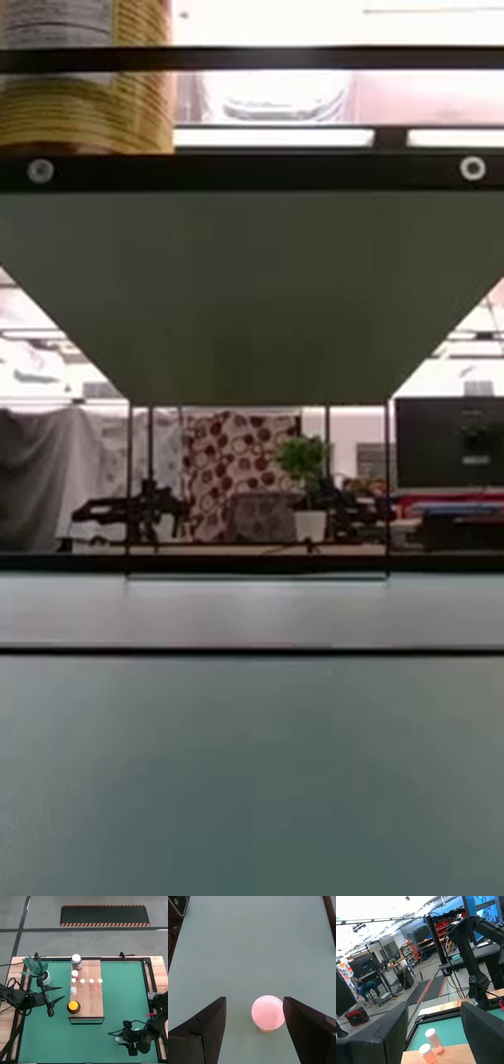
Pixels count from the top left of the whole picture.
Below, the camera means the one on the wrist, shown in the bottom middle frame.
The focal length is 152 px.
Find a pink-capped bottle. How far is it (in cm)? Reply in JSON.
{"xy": [268, 1012], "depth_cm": 11.3}
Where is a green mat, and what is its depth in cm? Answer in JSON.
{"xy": [249, 947], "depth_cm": 21.2}
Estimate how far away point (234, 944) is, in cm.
21.7
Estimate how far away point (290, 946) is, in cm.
20.7
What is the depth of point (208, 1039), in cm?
6.5
